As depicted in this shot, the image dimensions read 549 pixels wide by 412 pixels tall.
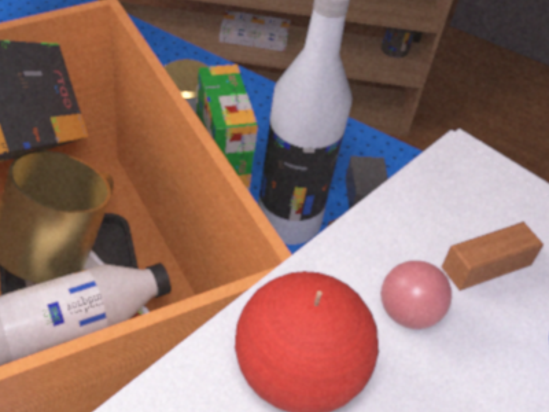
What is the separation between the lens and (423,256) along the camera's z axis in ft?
1.796

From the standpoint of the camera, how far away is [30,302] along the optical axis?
25.33 inches

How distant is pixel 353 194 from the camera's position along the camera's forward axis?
0.925 m

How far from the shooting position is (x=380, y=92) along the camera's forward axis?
2290mm

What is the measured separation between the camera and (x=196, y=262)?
0.794m

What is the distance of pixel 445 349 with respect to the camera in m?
0.499

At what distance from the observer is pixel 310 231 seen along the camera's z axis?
0.895 meters

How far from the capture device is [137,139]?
0.851m

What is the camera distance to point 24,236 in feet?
2.207
